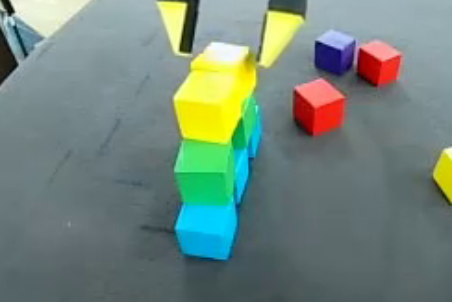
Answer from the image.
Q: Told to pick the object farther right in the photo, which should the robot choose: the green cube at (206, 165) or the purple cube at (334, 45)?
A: The purple cube.
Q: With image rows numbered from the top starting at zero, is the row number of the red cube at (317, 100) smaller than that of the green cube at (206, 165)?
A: Yes.
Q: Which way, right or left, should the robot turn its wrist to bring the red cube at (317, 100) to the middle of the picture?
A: Right.
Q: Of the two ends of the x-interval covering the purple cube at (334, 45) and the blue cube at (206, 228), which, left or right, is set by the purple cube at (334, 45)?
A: Right.
